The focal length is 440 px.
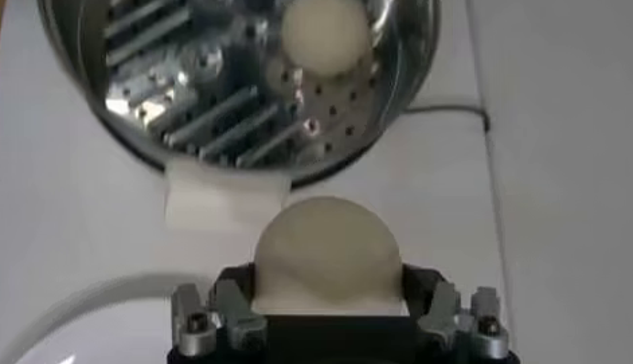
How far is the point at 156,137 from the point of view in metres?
0.35

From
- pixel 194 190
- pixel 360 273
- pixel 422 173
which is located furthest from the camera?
pixel 422 173

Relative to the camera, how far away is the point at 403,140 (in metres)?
0.56

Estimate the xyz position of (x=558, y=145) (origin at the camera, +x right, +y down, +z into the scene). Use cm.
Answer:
(32.1, -4.8, 58.7)

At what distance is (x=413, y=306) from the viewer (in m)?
0.21

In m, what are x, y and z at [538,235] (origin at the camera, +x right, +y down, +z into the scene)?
(0.277, 0.067, 0.555)

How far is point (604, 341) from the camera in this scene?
1.763ft

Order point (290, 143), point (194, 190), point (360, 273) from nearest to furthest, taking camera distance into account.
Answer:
point (360, 273) → point (194, 190) → point (290, 143)

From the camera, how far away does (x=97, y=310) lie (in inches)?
16.48

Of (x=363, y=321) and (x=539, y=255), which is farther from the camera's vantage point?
(x=539, y=255)

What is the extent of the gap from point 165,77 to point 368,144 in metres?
0.18

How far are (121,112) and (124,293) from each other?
0.674ft

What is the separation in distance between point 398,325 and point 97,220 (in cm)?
40.1

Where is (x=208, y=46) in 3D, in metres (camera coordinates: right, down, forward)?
(-0.093, -0.117, 0.375)

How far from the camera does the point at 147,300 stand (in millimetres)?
432

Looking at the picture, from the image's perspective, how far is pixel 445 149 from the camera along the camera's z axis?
0.56 m

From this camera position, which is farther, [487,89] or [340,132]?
[487,89]

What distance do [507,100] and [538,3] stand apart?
0.17 meters

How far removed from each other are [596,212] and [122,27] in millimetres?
595

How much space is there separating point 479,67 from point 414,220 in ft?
0.77

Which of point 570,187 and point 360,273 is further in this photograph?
point 570,187

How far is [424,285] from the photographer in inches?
7.87

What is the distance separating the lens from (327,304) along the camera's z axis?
0.701ft
